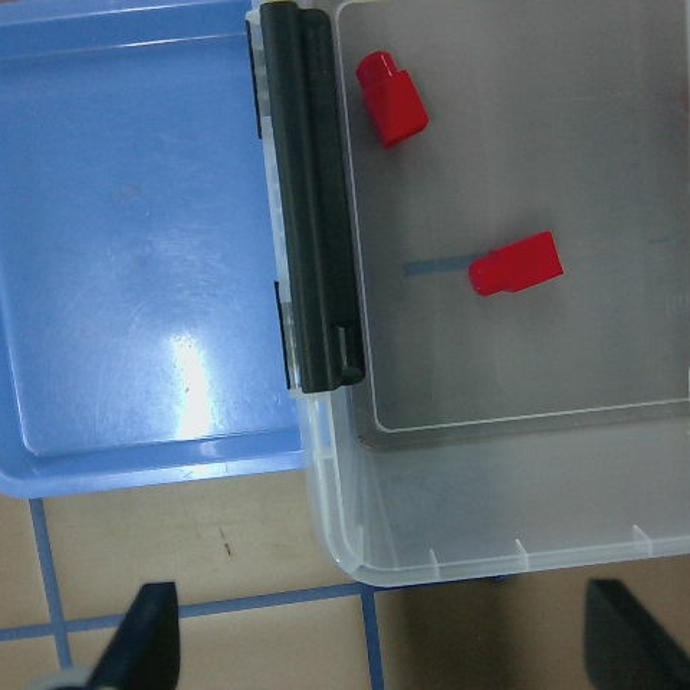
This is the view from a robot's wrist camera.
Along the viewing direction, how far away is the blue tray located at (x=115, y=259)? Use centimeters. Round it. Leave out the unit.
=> 48
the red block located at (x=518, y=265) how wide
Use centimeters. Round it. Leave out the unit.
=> 3
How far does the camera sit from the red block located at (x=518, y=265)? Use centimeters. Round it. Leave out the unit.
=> 45
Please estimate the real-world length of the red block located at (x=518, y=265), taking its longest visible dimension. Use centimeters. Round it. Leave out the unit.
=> 6
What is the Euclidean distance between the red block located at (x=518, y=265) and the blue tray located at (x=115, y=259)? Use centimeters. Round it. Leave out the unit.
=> 28
